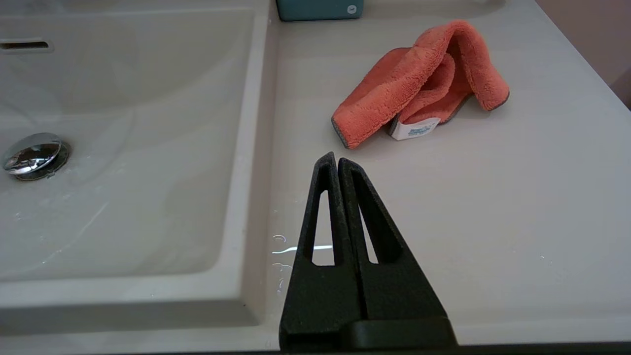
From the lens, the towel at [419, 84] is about 280mm away.
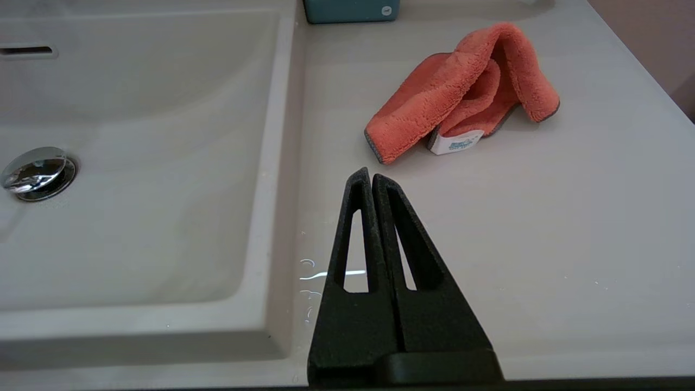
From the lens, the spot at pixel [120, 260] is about 303mm away.
